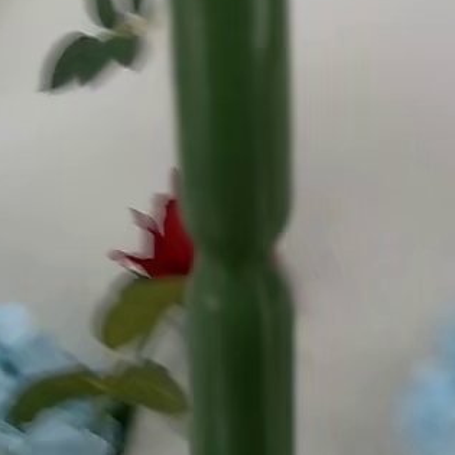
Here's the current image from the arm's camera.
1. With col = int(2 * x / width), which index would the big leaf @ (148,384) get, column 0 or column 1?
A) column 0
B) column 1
A
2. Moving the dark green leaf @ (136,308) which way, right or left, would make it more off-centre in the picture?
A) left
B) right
A
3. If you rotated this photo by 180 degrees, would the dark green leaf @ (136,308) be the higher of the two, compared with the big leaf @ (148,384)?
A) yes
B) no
B
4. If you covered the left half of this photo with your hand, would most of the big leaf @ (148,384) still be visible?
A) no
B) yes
A
